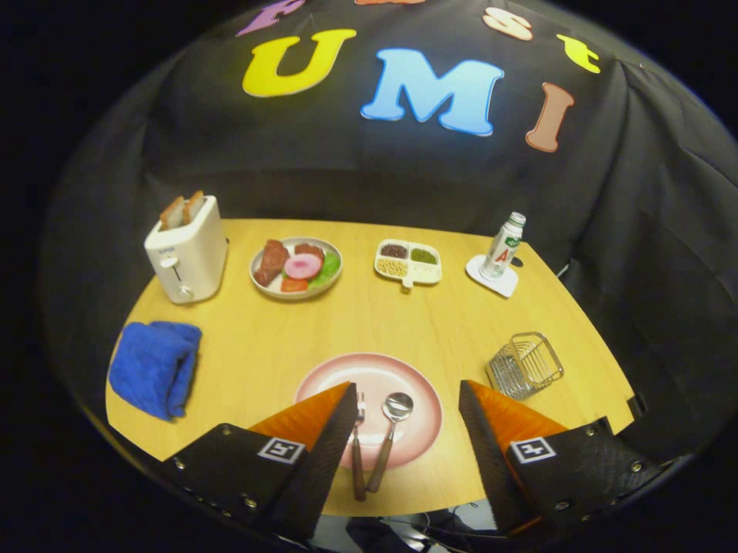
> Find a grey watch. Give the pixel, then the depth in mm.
I don't see the grey watch anywhere in the frame.
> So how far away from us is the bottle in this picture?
545 millimeters
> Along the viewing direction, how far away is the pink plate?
343 millimeters
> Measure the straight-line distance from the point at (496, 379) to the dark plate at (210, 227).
I can't see the dark plate here.
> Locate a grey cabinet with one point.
I can't answer that: there isn't a grey cabinet in the photo.
